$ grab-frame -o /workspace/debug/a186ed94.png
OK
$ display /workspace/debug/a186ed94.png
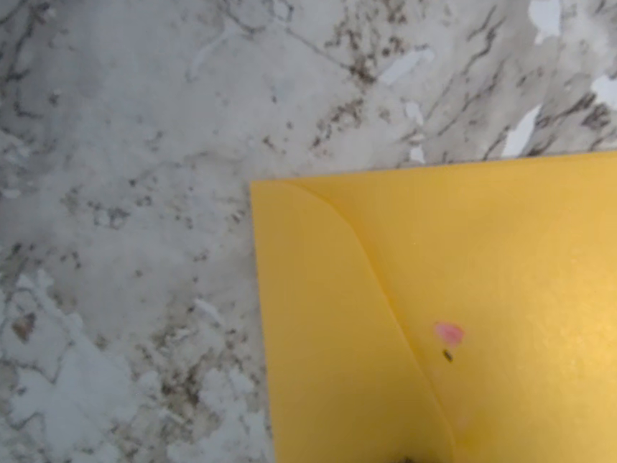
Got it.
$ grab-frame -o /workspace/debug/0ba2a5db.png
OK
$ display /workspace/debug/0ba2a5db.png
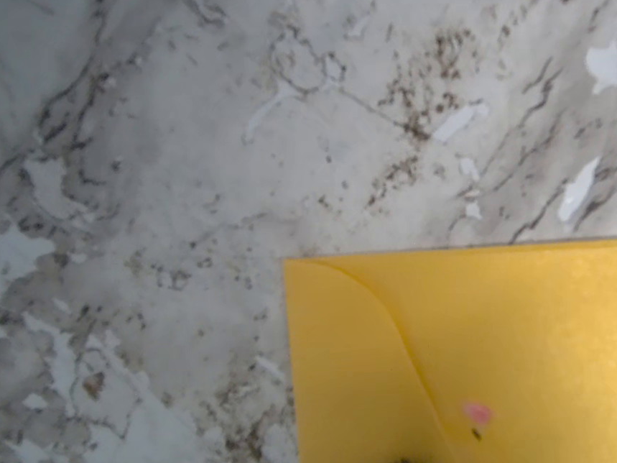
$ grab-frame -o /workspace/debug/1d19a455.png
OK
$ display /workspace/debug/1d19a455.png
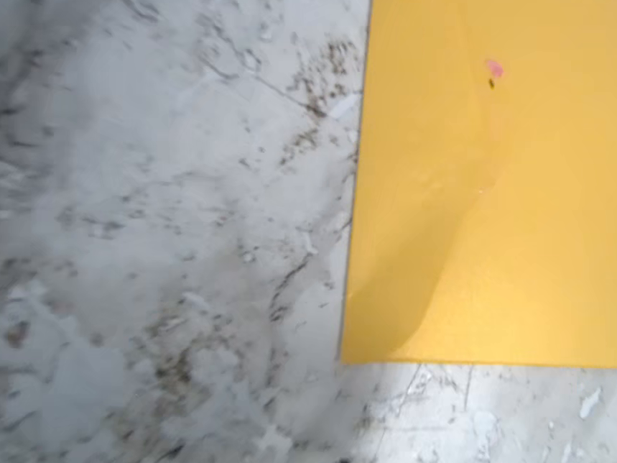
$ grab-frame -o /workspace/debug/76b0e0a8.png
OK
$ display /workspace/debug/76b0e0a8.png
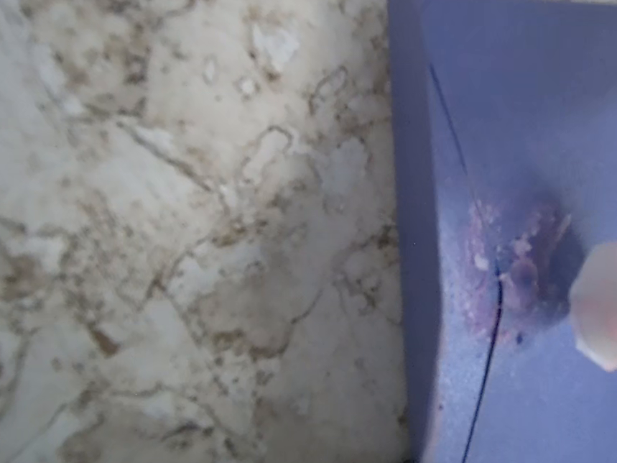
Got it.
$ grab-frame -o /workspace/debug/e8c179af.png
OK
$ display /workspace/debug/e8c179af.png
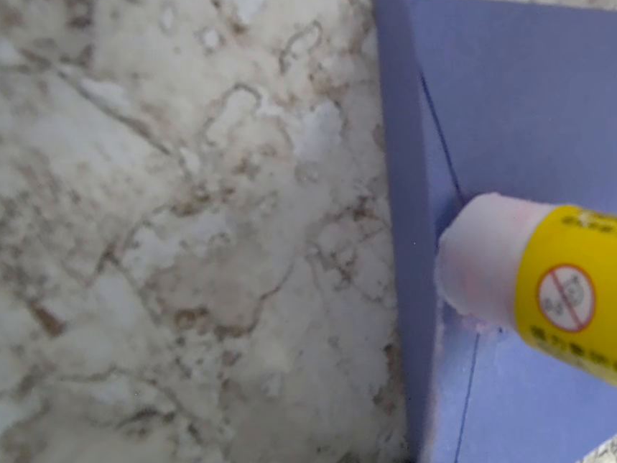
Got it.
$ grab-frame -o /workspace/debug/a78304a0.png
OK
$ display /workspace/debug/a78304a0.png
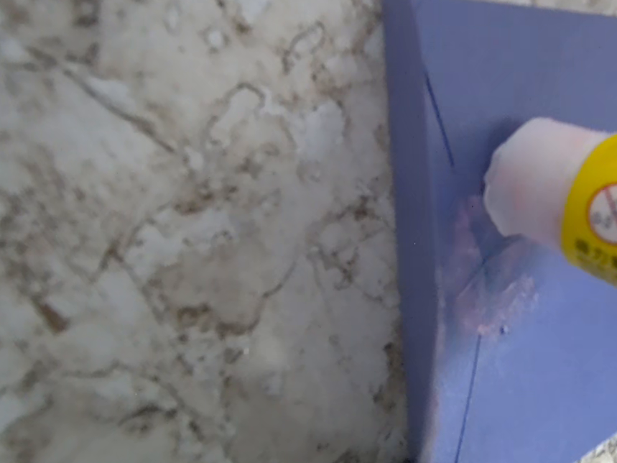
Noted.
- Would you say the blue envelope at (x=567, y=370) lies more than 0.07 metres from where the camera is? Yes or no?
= Yes.
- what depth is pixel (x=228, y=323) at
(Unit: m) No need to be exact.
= 0.08
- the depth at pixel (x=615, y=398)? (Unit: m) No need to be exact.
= 0.12
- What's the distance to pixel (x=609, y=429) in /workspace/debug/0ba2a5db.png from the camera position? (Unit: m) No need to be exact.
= 0.08
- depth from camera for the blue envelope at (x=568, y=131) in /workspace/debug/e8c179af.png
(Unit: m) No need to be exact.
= 0.10
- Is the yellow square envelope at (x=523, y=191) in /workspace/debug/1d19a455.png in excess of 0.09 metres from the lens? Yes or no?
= Yes.
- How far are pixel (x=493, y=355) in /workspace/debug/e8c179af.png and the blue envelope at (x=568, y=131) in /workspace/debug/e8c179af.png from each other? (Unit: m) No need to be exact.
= 0.05
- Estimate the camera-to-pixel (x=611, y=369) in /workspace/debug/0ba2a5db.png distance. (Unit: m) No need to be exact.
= 0.08
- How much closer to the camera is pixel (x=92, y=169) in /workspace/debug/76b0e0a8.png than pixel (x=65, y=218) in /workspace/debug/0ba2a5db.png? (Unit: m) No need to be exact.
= 0.03
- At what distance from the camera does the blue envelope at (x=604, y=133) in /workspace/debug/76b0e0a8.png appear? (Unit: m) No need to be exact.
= 0.09
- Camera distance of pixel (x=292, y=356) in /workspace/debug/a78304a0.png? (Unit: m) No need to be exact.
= 0.08
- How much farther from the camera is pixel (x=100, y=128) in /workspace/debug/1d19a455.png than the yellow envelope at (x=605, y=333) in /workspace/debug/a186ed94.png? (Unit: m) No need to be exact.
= 0.05
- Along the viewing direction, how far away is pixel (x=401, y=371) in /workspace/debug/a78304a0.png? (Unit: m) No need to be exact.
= 0.09
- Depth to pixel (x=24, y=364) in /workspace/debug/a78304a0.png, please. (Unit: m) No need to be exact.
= 0.07
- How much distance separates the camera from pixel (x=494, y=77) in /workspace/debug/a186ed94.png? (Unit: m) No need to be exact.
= 0.08
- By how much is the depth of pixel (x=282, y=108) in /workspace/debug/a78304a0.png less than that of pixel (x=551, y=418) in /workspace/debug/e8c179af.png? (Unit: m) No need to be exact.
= 0.03
